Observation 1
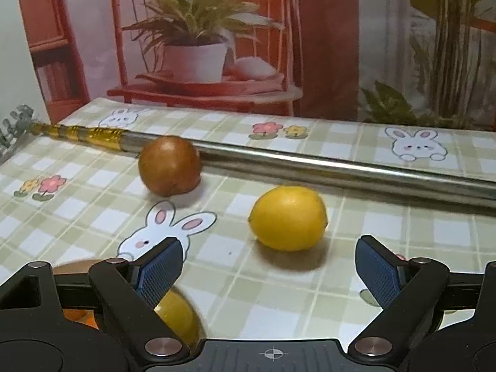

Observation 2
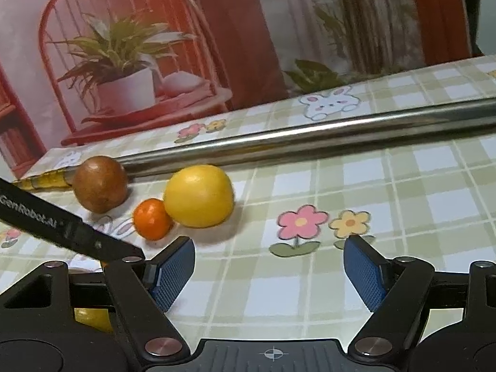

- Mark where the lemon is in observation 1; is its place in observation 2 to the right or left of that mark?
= left
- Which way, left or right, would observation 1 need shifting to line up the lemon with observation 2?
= left
